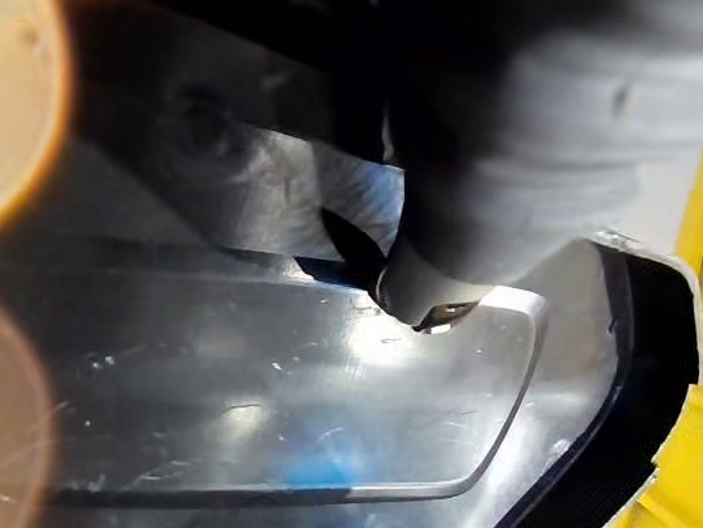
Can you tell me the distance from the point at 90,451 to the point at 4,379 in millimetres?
30

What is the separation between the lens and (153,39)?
100 mm

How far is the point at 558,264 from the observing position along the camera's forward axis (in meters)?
0.145

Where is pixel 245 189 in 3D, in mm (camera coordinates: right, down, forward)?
(-29, -21, 111)

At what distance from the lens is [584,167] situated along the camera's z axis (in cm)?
6.4

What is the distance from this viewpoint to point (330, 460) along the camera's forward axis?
13.7cm

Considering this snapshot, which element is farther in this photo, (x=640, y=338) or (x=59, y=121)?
(x=640, y=338)

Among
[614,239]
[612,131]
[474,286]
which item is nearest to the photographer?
[612,131]

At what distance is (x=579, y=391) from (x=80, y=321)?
0.184 metres

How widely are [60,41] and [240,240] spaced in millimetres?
61

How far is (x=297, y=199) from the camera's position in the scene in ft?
0.375

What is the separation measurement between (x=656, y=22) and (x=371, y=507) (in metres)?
0.159

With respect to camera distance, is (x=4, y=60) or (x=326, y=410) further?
(x=326, y=410)

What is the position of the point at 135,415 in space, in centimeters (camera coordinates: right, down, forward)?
(-6.3, 4.4, 12.0)

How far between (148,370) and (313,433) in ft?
0.180

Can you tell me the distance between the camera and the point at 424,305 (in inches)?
4.04

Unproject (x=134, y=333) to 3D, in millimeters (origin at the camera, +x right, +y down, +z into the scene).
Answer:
(-60, 19, 114)

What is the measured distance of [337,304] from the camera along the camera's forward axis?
4.87 inches

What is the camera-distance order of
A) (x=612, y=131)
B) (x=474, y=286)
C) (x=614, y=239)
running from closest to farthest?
(x=612, y=131) → (x=474, y=286) → (x=614, y=239)

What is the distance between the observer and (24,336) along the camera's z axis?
0.358ft

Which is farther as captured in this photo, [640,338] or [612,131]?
[640,338]

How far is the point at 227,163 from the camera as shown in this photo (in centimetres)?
10.9

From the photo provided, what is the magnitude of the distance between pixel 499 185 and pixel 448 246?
0.78 inches
